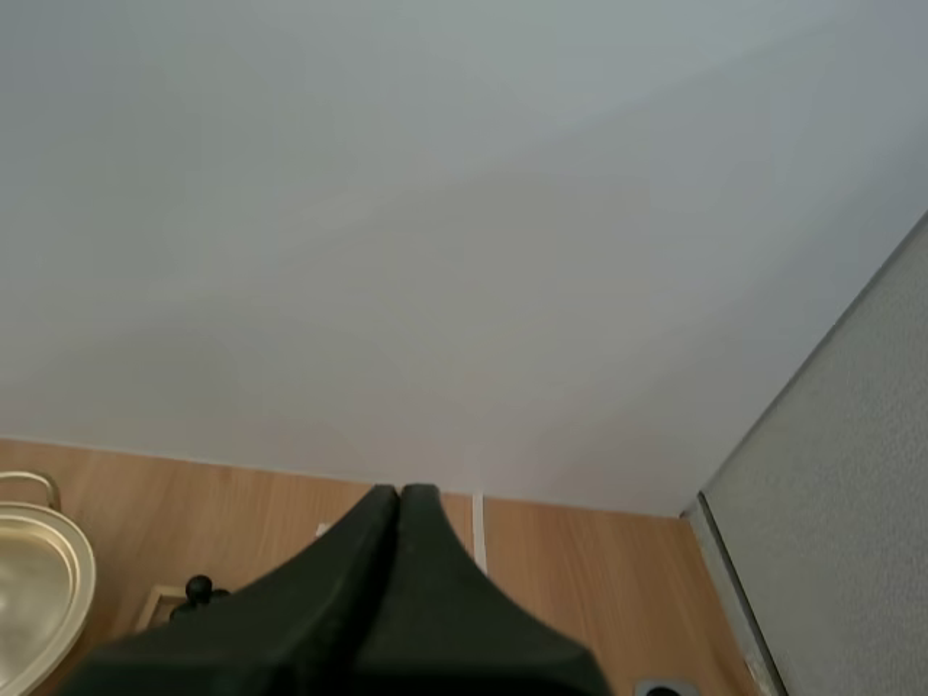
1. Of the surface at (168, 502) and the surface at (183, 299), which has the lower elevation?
the surface at (168, 502)
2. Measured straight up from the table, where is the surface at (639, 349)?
24cm
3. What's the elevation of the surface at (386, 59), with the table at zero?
44cm
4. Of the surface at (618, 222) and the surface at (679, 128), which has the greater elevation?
the surface at (679, 128)
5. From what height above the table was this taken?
53cm
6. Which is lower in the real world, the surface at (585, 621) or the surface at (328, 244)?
the surface at (585, 621)
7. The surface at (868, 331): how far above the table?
32cm
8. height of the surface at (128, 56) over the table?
40cm
